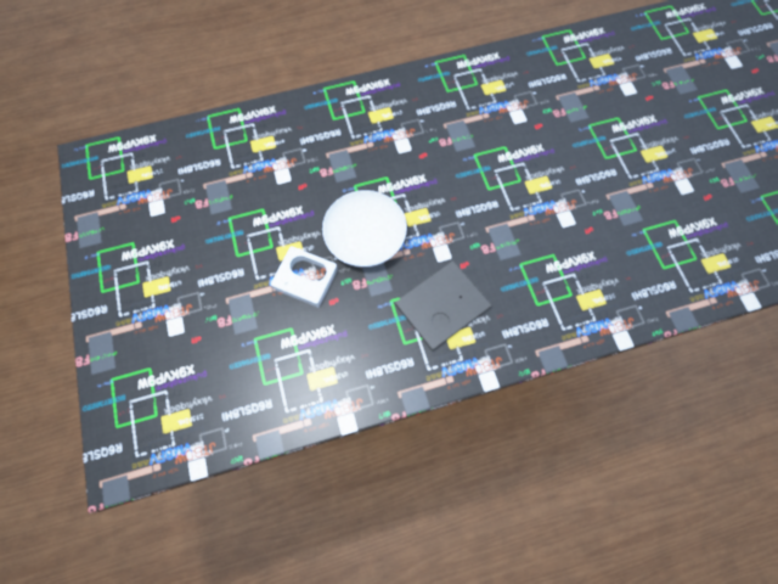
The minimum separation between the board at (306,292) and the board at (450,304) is 10.1 cm.
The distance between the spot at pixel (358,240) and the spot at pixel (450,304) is 17.5 cm.
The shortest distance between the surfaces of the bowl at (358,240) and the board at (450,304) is 5.7 cm.
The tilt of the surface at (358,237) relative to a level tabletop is 0 degrees.
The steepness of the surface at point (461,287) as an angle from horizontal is 0 degrees.
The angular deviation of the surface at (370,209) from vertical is 57 degrees.
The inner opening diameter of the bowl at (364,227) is 12.1 cm.
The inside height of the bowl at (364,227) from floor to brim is 3.2 cm.
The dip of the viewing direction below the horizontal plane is 70 degrees.
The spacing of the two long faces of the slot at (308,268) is 3.3 cm.
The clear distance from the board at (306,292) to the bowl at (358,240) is 1.0 cm.
